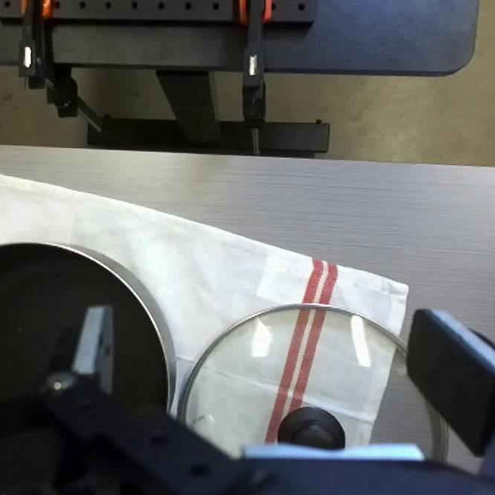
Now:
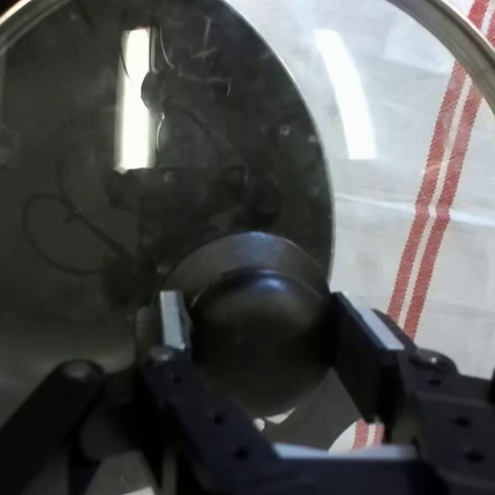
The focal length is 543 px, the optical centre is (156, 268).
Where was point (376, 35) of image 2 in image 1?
[252, 281]
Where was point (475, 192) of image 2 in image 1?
[320, 385]
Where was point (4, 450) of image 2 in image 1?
on the gripper
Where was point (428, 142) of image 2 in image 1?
[287, 348]
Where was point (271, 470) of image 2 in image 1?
on the gripper
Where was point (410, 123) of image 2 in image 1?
[275, 335]
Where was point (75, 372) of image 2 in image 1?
on the gripper
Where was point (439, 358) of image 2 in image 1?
on the gripper
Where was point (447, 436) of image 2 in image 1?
on the gripper
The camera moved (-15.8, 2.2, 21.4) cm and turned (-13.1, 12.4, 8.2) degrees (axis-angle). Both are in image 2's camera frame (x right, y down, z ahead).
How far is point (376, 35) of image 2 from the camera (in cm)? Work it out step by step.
Match in image 1: (252, 281)
Lens distortion: small
With the camera's turn undone = (252, 281) rotated by (13.1, -12.4, -8.2) degrees = (126, 150)
Parallax in x = 126 - 376 = -250 px
Pixels from centre = 126 - 156 = -30 px
Depth = (focal length × move right - pixels from centre × move ahead) / parallax = (543 × (-15.8) - (-30) × 21.4) / (-250) = (-8579.4 - (-642)) / (-250) = -7937.4 / (-250) = 31.7 cm
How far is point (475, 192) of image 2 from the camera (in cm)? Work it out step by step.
Match in image 1: (320, 385)
Lens distortion: small
With the camera's turn undone = (320, 385) rotated by (13.1, -12.4, -8.2) degrees = (201, 242)
Parallax in x = 201 - 475 = -274 px
Pixels from centre = 201 - 156 = 45 px
Depth = (focal length × move right - pixels from centre × move ahead) / parallax = (543 × (-15.8) - 45 × 21.4) / (-274) = (-8579.4 - 963) / (-274) = -9542.4 / (-274) = 34.8 cm
